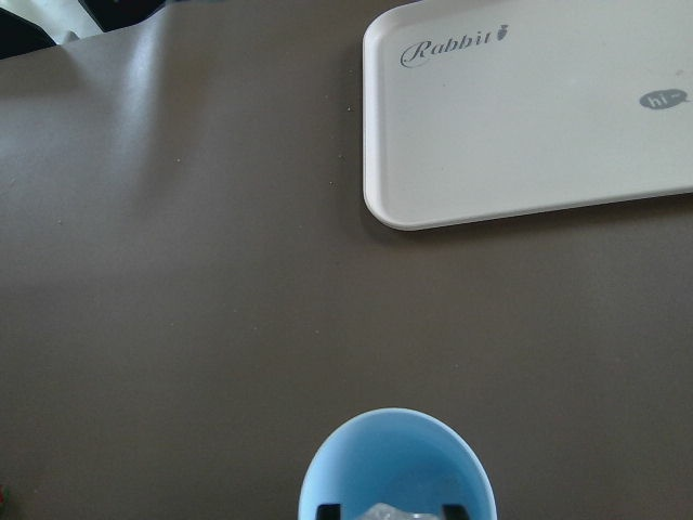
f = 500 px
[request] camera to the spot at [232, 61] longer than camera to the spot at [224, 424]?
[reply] Yes.
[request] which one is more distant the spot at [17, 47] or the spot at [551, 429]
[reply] The spot at [17, 47].
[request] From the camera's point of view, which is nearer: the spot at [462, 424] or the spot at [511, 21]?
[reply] The spot at [462, 424].
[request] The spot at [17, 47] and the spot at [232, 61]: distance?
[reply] 32.8 cm.
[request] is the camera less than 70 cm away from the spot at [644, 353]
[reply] Yes.
